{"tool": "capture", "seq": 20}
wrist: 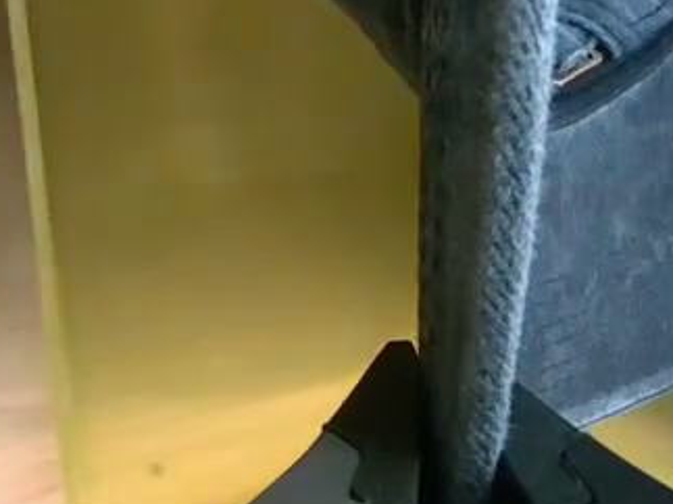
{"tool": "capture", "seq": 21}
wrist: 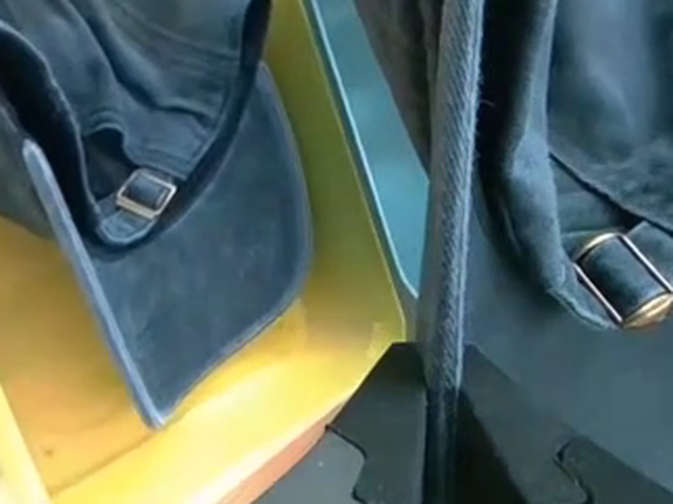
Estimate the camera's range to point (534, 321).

14.3 cm

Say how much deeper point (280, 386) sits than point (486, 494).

29.3 cm

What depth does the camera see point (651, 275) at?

15.4 cm

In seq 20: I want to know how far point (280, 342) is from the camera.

17.6 cm

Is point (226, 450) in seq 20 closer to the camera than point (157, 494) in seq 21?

yes

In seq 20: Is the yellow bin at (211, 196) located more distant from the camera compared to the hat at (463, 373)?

yes

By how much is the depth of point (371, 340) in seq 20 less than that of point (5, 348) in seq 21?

8.8 cm

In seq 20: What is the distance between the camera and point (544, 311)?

14.6 cm

